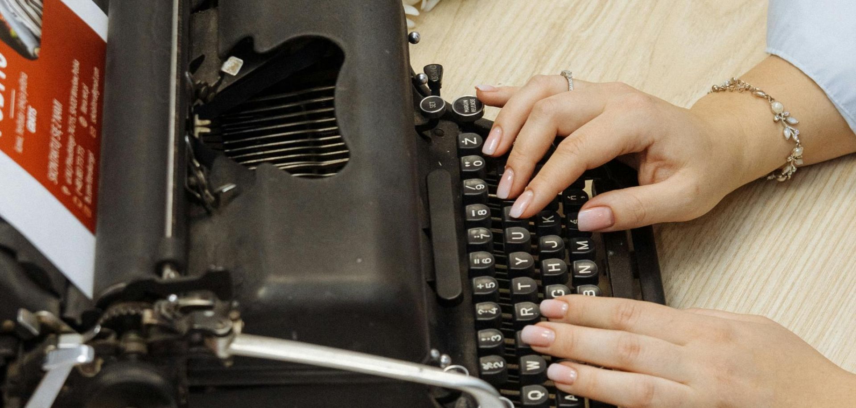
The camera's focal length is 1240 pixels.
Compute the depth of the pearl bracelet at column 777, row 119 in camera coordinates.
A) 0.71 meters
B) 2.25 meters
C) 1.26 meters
A

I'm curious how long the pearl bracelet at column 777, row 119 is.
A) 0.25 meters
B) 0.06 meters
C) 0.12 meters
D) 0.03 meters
B

